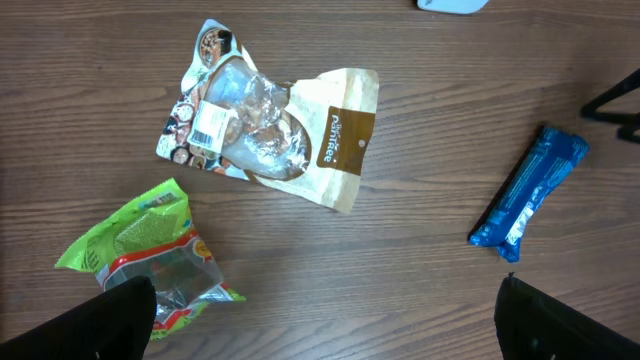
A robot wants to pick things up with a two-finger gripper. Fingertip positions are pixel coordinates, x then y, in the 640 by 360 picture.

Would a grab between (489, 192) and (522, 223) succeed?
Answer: Yes

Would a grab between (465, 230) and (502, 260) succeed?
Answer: No

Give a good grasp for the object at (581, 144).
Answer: [[497, 165], [542, 212]]

